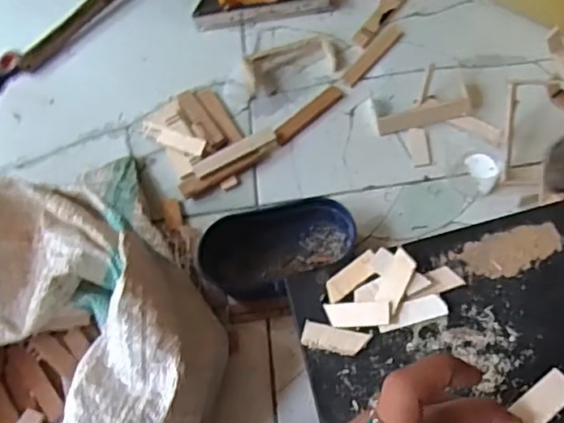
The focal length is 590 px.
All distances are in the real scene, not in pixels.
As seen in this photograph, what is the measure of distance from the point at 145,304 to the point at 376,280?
0.18 m

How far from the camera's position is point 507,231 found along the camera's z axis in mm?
456

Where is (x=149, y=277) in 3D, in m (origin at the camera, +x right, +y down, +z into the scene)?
(-0.103, 0.055, 0.482)

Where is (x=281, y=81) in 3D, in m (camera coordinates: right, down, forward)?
(0.003, -0.150, 0.733)

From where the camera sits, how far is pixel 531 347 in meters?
0.41

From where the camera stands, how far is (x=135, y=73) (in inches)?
30.66

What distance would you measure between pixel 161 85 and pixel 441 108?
0.34 meters

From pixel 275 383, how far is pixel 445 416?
12.38 inches

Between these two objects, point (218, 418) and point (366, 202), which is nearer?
point (218, 418)

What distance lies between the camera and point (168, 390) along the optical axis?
0.47 m

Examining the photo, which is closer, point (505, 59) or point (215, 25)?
point (505, 59)

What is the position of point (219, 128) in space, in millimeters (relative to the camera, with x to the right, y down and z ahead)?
(-67, -90, 709)

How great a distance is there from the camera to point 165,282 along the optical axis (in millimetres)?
508

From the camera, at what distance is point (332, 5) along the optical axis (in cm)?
75.6

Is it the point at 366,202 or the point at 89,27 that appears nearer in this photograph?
the point at 366,202

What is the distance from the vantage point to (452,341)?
424 millimetres

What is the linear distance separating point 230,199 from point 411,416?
1.484ft

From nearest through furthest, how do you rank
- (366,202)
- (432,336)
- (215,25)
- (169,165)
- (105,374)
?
(432,336) → (105,374) → (366,202) → (169,165) → (215,25)

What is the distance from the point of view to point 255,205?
664 mm

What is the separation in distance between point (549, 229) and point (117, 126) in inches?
20.07

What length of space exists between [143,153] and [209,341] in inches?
11.26

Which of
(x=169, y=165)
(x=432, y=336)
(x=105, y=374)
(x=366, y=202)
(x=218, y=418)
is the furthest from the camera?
(x=169, y=165)

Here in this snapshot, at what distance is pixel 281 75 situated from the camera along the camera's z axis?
0.73 meters
